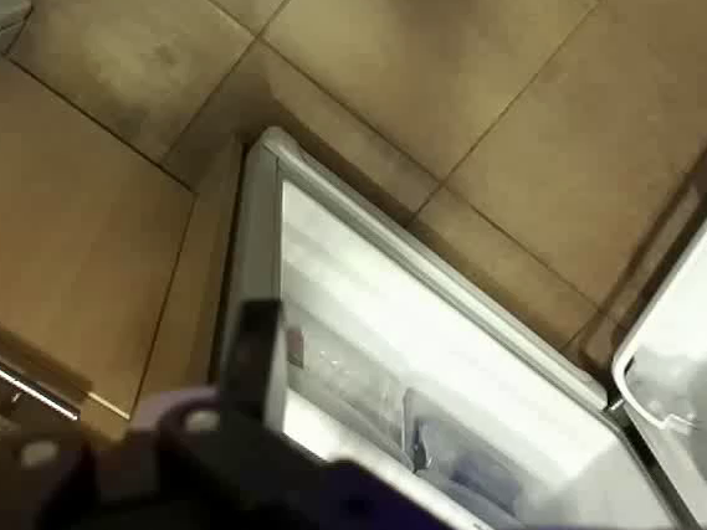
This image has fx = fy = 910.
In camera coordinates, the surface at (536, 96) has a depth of 131.7 cm.
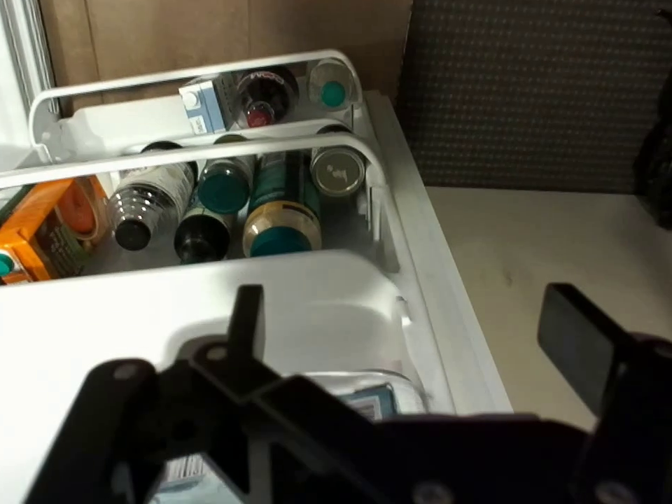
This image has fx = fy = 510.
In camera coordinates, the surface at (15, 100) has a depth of 103.1 cm.
